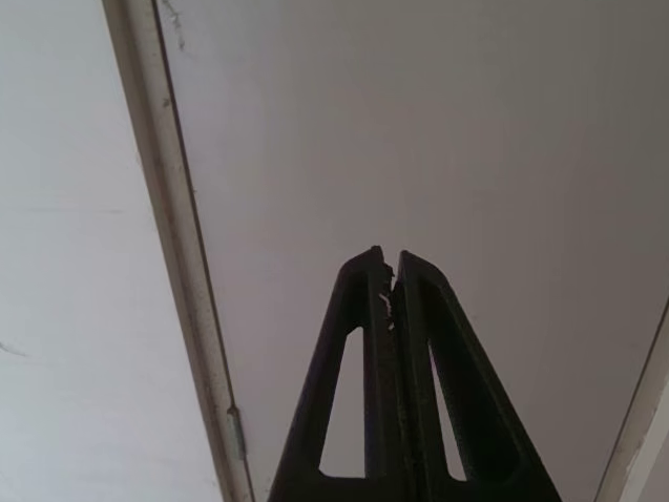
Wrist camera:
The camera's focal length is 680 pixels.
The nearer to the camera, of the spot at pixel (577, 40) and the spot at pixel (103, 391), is the spot at pixel (577, 40).
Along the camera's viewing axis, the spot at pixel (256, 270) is seventy-four centimetres out.
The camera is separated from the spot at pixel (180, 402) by eighty-three centimetres.
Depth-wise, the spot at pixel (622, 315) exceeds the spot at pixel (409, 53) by fourteen centimetres.
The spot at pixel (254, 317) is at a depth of seventy-nine centimetres.
